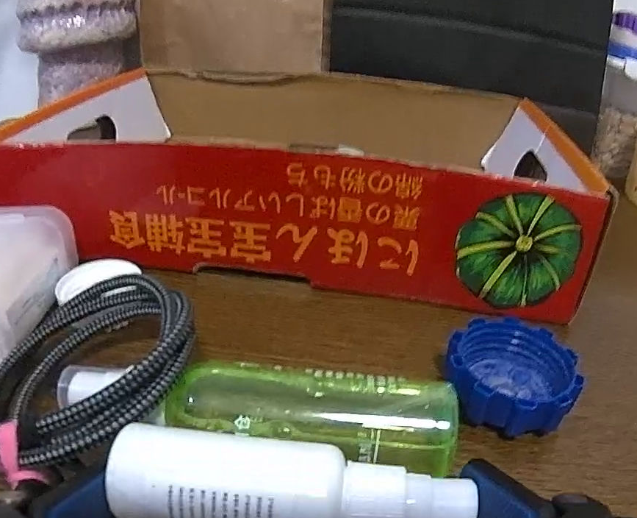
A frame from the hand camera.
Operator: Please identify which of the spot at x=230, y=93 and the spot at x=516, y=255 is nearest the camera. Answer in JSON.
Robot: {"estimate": "spot at x=516, y=255"}
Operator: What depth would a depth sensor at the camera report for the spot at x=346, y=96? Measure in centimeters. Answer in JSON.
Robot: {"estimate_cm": 44.9}
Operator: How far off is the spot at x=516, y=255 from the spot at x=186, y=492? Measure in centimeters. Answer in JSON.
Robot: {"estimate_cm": 18.7}
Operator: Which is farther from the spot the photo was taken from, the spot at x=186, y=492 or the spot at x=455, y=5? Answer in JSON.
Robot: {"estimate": "spot at x=455, y=5"}
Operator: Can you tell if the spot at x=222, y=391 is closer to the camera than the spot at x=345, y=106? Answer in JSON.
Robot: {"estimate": true}
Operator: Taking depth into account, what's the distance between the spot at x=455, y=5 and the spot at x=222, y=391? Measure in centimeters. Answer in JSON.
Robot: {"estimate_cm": 42.7}
